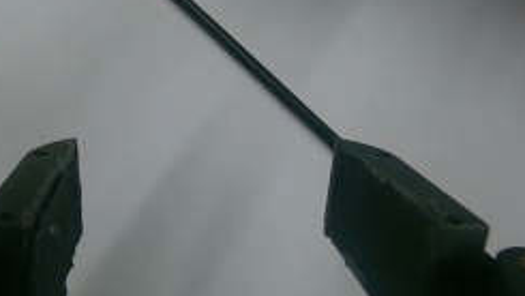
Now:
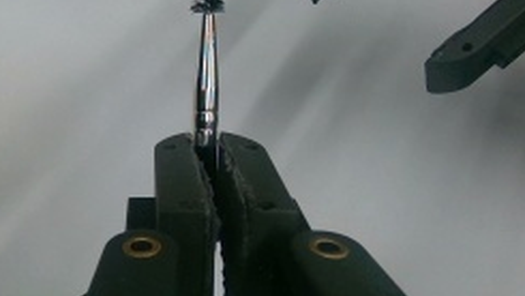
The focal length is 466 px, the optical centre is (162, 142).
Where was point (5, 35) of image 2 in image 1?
out of view
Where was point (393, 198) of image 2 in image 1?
hidden
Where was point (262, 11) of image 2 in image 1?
out of view
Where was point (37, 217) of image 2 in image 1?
out of view
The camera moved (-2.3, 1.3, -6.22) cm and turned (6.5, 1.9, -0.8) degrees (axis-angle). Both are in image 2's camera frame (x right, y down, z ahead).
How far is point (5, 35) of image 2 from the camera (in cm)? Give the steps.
Same point in image 1: out of view, so can't triangulate
Estimated depth ≈ 27.9 cm
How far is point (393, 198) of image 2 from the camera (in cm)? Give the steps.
Same point in image 1: hidden, so can't triangulate
Estimated depth ≈ 25.6 cm
